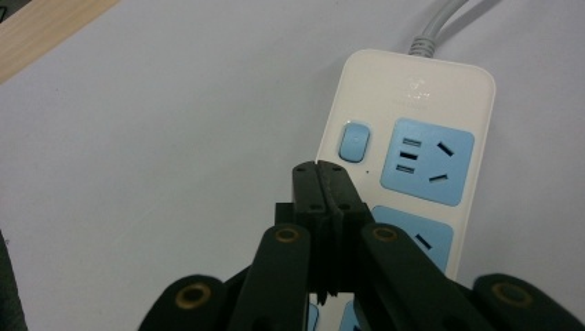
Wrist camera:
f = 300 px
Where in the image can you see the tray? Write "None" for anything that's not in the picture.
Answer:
None
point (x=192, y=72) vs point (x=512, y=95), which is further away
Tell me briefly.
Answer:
Between point (x=192, y=72) and point (x=512, y=95), the one lying at greater depth is point (x=192, y=72).
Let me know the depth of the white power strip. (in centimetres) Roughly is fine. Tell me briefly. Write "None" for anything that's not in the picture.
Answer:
Looking through the camera, the white power strip is about 13 cm away.
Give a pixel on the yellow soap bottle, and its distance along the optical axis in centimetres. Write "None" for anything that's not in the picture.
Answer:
None
